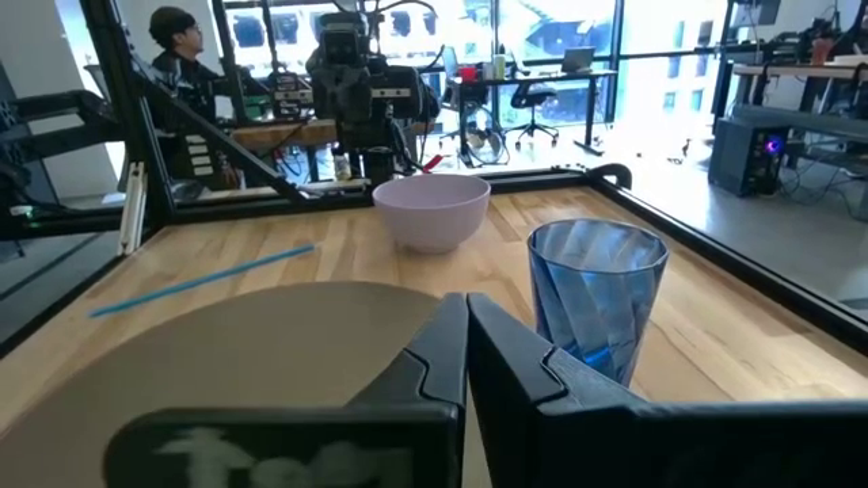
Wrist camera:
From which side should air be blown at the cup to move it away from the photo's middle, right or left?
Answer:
Left
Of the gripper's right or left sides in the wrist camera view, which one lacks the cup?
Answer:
Left
